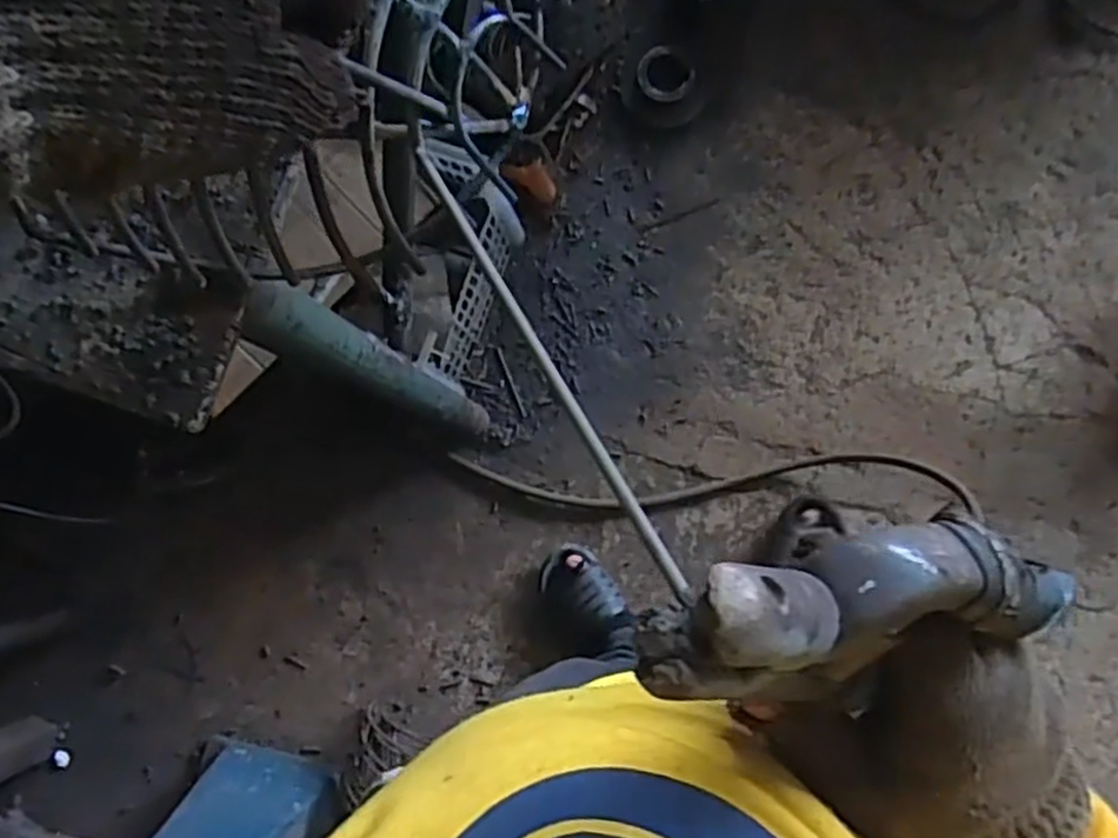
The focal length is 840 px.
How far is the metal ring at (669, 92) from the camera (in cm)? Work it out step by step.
Opposite edges: (636, 74), (695, 74)
Real span ≈ 8.9 cm
Span in pixels = 695 - 636 = 59 px
Depth = focal length × real span / span in pixels = 840 × 8.9 / 59 = 126.7 cm
